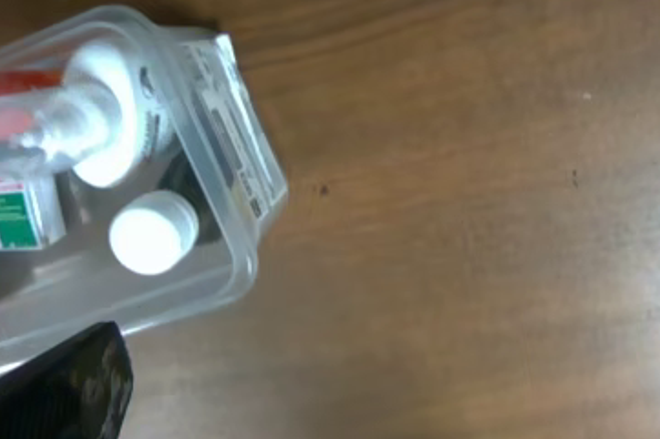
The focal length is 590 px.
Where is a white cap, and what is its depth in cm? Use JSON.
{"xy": [154, 232], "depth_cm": 23.2}
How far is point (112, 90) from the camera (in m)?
0.233
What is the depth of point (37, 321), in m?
0.388
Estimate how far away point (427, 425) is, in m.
0.373
